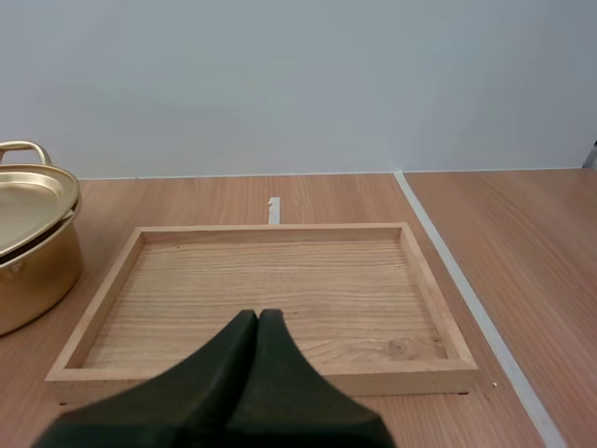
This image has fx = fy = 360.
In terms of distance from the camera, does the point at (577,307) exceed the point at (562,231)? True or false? False.
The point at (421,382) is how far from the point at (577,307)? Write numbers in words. One hundred sixty-eight millimetres.
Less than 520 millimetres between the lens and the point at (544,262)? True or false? True.
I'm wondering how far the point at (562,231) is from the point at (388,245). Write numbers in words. One hundred ninety-seven millimetres.
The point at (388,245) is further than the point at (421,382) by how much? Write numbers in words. One hundred twenty millimetres.
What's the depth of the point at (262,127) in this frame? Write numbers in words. Four hundred forty-five millimetres.
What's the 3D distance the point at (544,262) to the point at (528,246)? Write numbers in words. Twenty-five millimetres.
